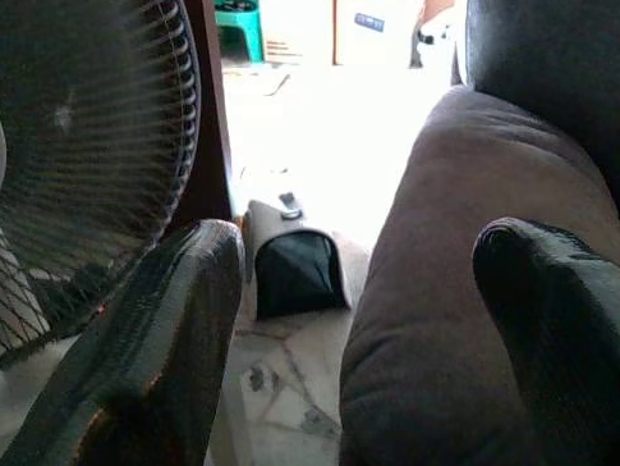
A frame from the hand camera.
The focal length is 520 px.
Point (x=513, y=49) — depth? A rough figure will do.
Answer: 69 cm
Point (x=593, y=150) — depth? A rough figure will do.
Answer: 69 cm
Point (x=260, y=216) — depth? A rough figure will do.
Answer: 107 cm
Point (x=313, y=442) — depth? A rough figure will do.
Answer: 91 cm
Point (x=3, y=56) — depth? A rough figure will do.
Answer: 30 cm
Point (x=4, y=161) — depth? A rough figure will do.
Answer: 23 cm
